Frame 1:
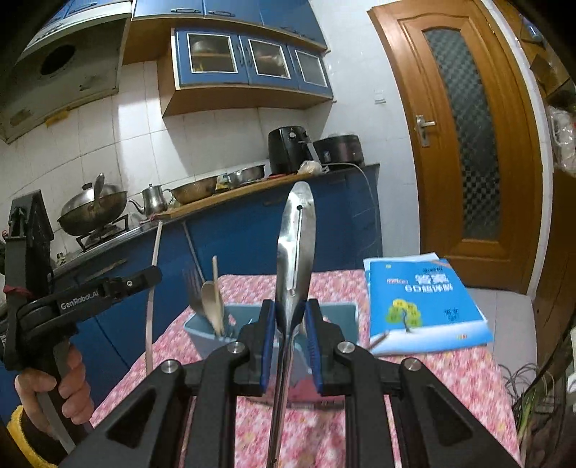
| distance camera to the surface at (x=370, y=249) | 138.6 centimetres |
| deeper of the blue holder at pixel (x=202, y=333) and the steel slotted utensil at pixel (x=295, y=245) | the blue holder |
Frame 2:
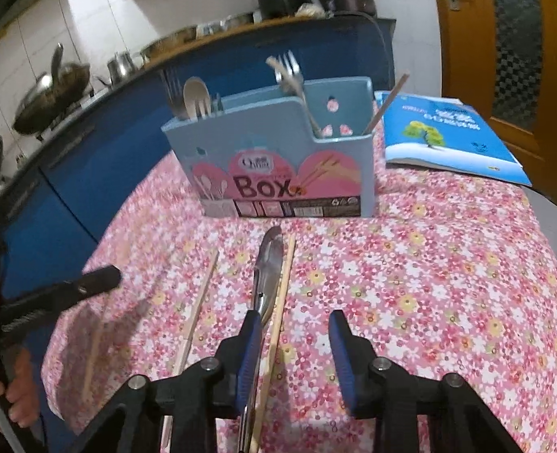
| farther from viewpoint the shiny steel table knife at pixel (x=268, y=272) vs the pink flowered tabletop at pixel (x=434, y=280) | the shiny steel table knife |
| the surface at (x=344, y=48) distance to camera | 84.3 centimetres |
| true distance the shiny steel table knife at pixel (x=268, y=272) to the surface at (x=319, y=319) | 5.6 centimetres |
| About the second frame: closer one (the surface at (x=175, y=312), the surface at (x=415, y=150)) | the surface at (x=175, y=312) |
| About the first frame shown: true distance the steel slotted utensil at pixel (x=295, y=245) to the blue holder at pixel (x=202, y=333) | 15.3 centimetres |
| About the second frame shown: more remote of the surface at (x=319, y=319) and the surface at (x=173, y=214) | the surface at (x=173, y=214) |
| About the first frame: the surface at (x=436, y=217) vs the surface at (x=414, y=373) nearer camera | the surface at (x=414, y=373) |
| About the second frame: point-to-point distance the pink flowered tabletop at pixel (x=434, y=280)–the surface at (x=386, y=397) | 12.7 centimetres |
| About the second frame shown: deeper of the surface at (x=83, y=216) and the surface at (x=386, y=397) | the surface at (x=83, y=216) |
